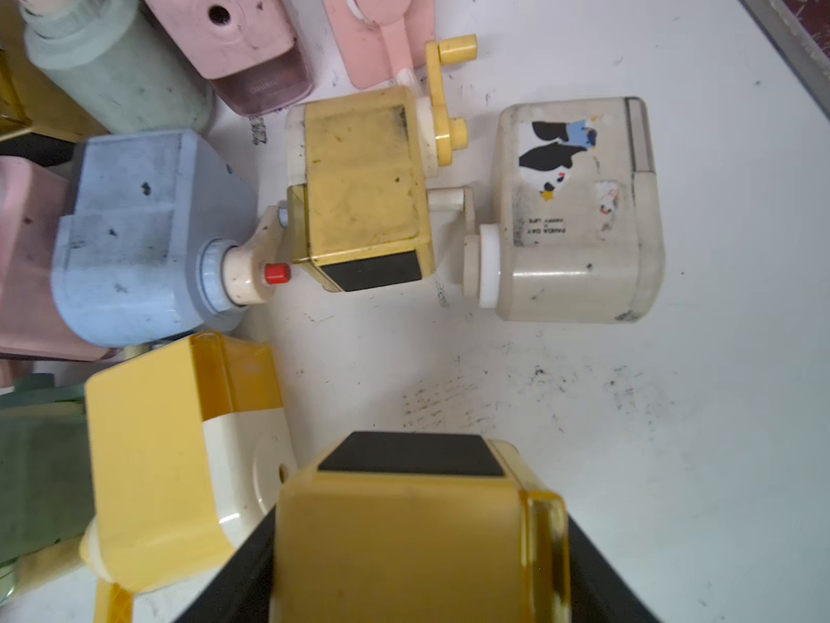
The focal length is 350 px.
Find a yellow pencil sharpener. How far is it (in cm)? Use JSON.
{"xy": [369, 144], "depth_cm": 15.3}
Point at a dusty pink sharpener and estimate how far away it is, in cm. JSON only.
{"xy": [234, 37], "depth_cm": 16.9}
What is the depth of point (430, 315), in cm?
18.3
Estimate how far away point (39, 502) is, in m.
0.143
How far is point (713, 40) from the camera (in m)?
0.200
